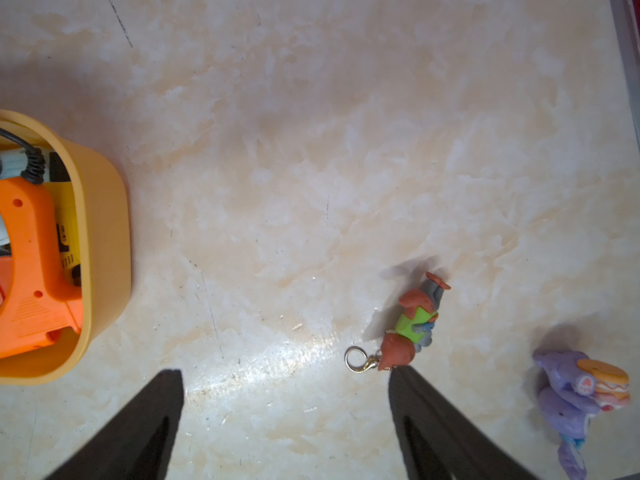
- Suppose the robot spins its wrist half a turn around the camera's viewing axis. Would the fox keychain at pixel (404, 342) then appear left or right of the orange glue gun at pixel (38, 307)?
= left
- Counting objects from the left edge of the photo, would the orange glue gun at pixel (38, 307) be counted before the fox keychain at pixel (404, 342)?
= yes
